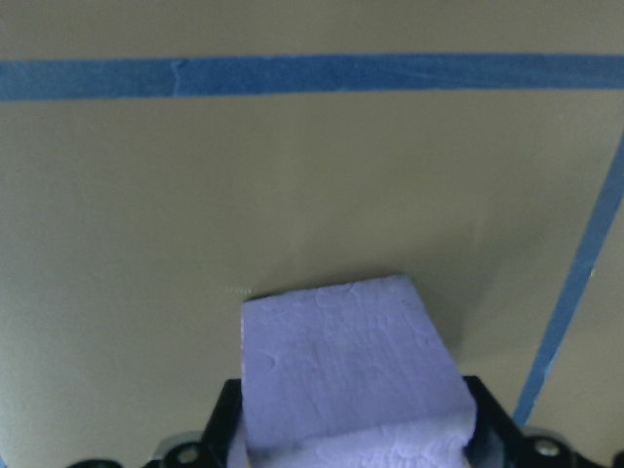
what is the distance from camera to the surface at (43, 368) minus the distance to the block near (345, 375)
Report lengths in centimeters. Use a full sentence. From the camera, the surface at (43, 368) is more distant than the block near (345, 375) by 4.3 centimeters.
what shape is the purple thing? It's a rectangular block.
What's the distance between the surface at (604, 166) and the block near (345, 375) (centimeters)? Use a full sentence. In the real scene, the surface at (604, 166) and the block near (345, 375) are separated by 11.5 centimeters, point to point.
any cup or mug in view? No, none in view
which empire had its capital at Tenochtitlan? The Aztec Empire
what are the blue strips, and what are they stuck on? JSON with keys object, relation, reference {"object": "blue tape", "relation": "on", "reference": "beige surface"}
